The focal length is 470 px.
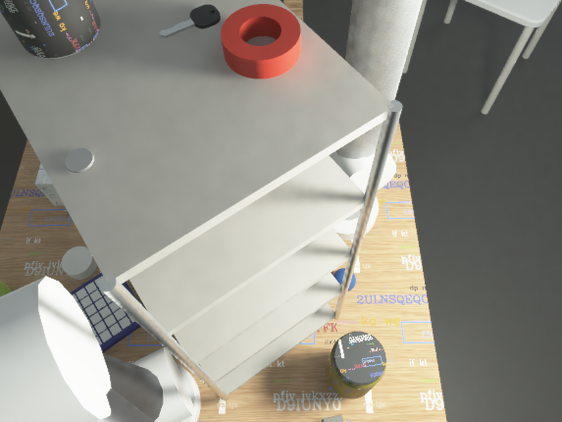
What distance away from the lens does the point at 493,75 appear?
6.734 feet

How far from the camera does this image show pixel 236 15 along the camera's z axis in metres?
0.371

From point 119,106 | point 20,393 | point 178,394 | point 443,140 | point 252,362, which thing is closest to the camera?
point 20,393

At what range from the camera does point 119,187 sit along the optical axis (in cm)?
32.1

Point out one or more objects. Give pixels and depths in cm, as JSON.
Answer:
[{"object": "jar", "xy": [355, 364], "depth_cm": 66.6}, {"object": "key", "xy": [196, 20], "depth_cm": 39.2}, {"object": "coin", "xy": [79, 160], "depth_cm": 33.0}]

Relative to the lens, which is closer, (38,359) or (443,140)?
(38,359)

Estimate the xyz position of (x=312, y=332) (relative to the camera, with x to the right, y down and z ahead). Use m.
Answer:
(0.054, 0.208, 0.814)

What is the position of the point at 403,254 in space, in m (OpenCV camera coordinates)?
(0.228, 0.081, 0.888)

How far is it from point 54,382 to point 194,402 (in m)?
0.504

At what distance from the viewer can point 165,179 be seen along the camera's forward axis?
0.323 m

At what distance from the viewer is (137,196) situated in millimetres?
317

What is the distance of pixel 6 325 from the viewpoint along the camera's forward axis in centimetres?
28.7

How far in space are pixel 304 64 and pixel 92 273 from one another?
0.678 m

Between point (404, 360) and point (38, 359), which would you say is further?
point (404, 360)

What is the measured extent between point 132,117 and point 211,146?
0.067 m

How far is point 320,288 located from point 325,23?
5.998 ft

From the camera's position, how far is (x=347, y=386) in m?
0.672

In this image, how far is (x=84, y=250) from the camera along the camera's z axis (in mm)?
881
